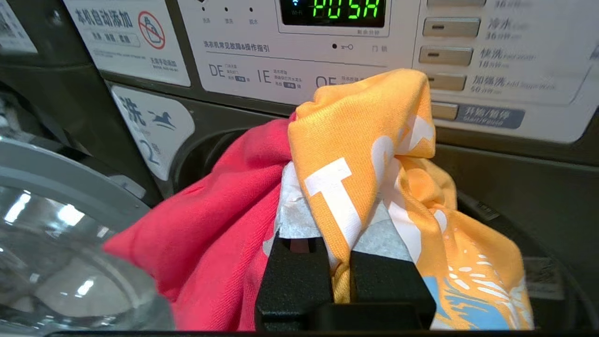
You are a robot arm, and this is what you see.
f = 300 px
How do the control panel near (374, 46) and the spot at (36, 66) compare, which is closer to the camera?
the control panel near (374, 46)
I wonder if the spot at (98, 91) is further away from the camera than the spot at (566, 270).
yes
Quick one: depth of the spot at (531, 95) in metres?
0.166 metres
Measure the control panel near (374, 46) to the spot at (192, 58), straight line. In metres, please.
0.162 metres
Can you tell how far the spot at (106, 274) is from the camera in metres?
0.467 metres
